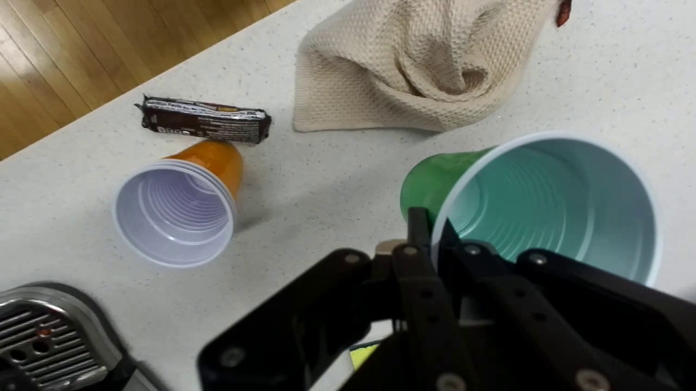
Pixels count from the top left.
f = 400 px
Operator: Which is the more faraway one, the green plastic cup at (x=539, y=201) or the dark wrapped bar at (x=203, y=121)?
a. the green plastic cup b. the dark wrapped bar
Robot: b. the dark wrapped bar
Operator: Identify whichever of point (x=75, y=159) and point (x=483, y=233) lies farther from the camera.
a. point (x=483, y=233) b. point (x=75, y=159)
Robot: b. point (x=75, y=159)
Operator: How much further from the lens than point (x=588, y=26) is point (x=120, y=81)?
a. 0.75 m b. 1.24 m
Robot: a. 0.75 m
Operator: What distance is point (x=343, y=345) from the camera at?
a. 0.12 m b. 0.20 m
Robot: a. 0.12 m
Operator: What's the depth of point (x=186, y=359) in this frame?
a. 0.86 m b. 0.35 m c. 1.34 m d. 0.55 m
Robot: d. 0.55 m
